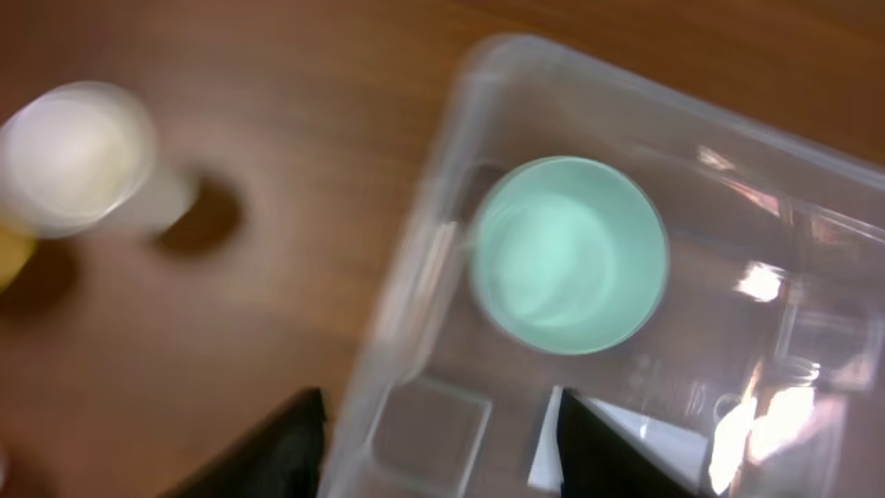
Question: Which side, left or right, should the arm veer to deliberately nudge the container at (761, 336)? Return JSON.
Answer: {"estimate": "right"}

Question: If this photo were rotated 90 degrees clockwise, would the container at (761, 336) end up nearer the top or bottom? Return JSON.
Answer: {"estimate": "bottom"}

